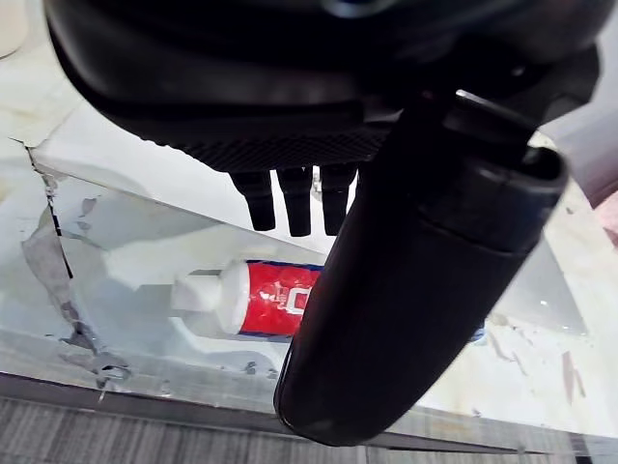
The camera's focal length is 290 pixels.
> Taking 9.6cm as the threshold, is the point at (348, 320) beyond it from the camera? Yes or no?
no
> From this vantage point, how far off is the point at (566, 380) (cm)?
29.1cm
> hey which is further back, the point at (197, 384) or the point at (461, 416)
the point at (461, 416)
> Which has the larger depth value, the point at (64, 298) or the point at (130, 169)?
the point at (130, 169)
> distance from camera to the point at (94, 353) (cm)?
14.7cm
